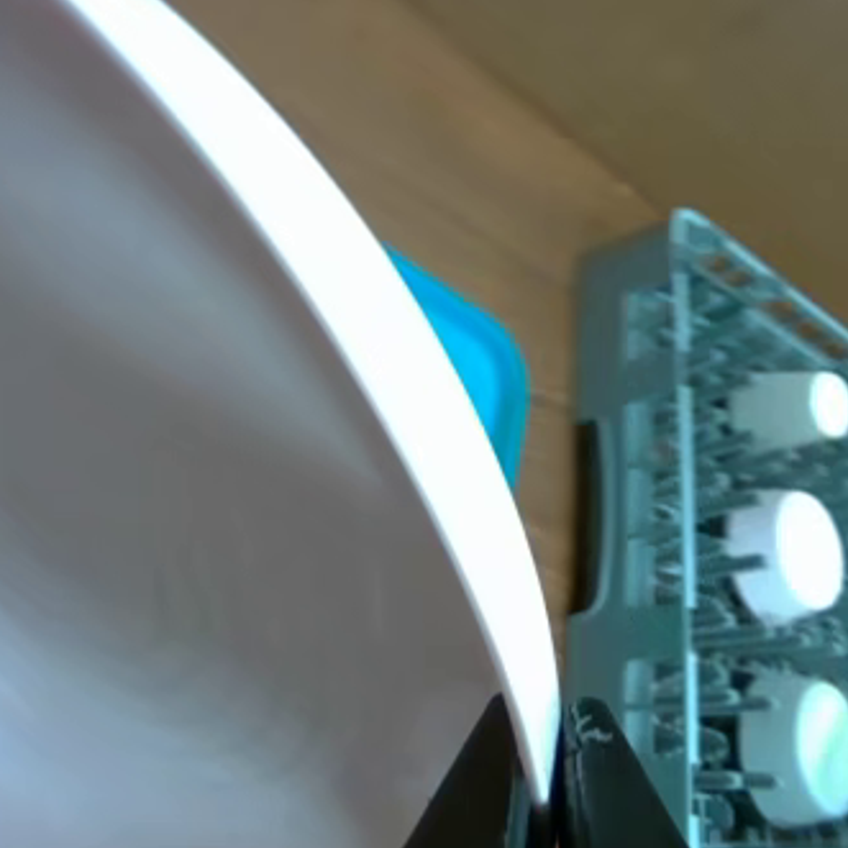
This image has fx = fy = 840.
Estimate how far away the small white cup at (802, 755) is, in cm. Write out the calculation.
True span ≈ 10.4 cm
Edges: (789, 678), (814, 824)
Apparent span = √((814 − 789)² + (824 − 678)²) = 148 px
Depth = focal length × true span ÷ apparent span = 840 × 10.4 ÷ 148 = 59.0 cm
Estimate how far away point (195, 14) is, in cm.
50.3
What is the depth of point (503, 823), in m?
0.06
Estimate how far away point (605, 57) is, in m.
0.68
